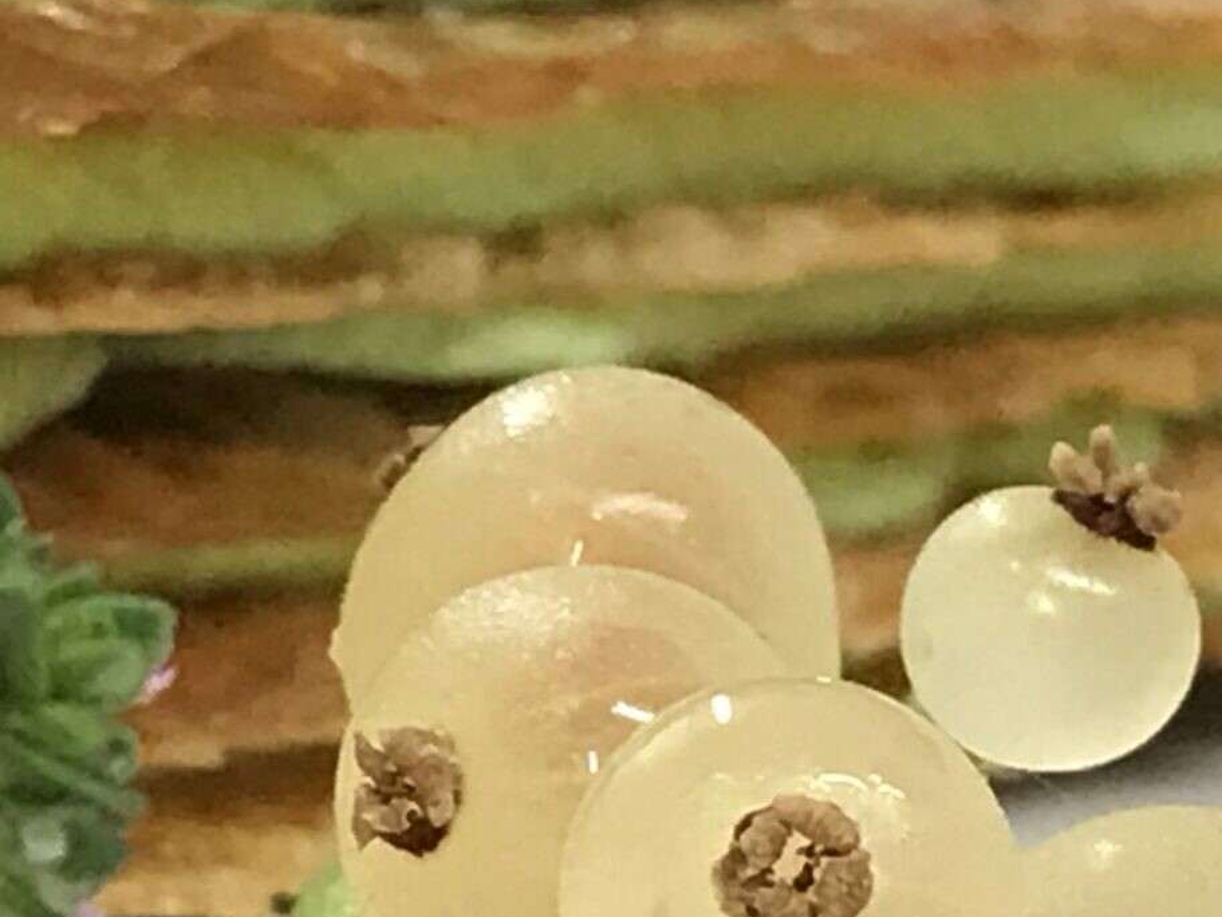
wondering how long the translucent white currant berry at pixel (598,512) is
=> 1.0 centimeters
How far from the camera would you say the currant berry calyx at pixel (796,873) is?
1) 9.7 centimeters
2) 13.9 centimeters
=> 1
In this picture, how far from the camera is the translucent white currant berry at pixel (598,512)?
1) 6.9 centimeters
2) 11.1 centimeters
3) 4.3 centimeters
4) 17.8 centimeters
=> 2
